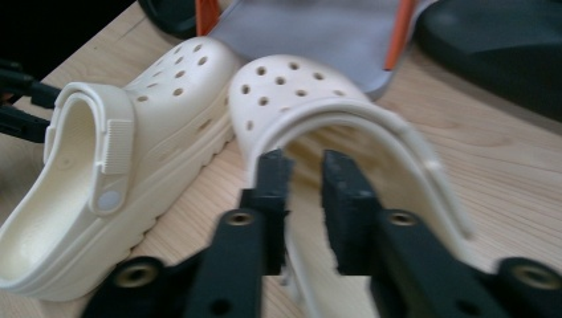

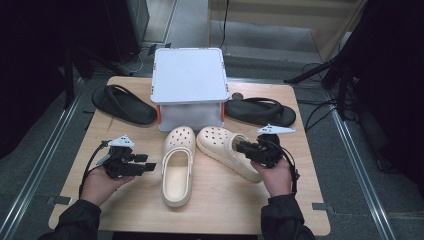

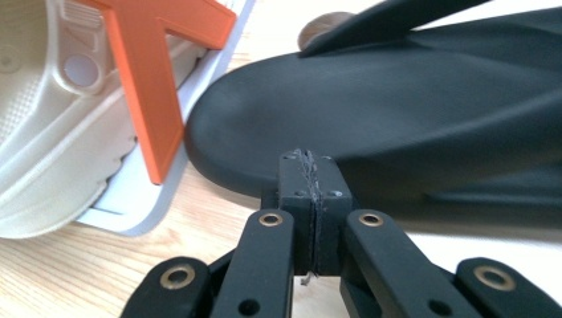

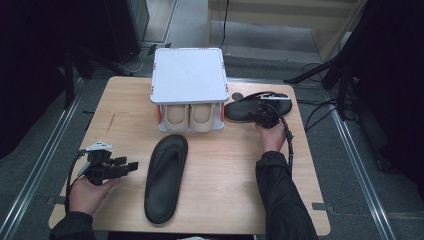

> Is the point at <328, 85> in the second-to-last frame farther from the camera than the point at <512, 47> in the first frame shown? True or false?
False.
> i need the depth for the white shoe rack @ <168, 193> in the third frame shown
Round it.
Approx. 0.17 meters.
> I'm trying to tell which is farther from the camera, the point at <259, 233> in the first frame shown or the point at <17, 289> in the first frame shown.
The point at <17, 289> in the first frame shown.
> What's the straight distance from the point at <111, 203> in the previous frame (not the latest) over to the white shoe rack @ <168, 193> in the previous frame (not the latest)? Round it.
Approx. 0.03 meters.
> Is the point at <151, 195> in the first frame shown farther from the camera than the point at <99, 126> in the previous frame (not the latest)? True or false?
True.
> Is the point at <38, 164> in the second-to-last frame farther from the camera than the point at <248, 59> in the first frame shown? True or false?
False.
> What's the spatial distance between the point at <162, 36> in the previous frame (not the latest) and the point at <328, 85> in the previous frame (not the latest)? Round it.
Approx. 0.09 meters.
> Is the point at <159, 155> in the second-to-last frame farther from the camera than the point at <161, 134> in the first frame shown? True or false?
False.
